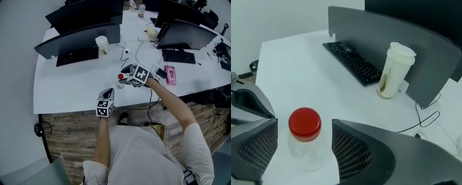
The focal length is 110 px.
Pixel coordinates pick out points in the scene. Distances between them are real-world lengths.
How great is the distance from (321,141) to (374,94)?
0.264 meters

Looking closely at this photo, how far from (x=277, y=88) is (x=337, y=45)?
46.2 cm

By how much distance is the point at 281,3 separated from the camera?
85.9 cm

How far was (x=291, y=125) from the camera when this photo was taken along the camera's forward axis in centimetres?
9.3

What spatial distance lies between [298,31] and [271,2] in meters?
0.559

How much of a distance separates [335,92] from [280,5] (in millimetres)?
1384

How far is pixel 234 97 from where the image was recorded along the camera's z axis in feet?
0.402

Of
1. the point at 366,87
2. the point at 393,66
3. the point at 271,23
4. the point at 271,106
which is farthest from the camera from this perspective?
the point at 271,23

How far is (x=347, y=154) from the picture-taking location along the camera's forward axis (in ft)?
0.287

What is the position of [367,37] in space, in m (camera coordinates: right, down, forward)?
(0.116, -0.262, 0.500)

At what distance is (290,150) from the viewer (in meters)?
0.258

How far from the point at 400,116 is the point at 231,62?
6.384 ft

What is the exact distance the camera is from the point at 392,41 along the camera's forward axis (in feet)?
1.349

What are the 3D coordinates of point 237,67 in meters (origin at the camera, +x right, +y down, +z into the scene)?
(-1.598, -0.296, 1.007)

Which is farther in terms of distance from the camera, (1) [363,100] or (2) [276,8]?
(2) [276,8]

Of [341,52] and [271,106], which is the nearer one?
[271,106]

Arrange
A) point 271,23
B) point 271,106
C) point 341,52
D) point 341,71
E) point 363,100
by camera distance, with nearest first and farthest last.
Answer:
point 271,106
point 363,100
point 341,71
point 341,52
point 271,23

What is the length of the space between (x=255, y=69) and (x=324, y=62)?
1.361 meters

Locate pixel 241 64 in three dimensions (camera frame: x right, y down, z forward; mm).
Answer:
(-1530, -342, 1019)

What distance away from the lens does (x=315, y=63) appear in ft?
1.744

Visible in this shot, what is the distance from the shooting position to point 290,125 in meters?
0.093

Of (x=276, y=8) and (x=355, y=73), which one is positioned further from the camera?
(x=276, y=8)

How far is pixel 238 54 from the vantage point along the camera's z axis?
2.988 feet
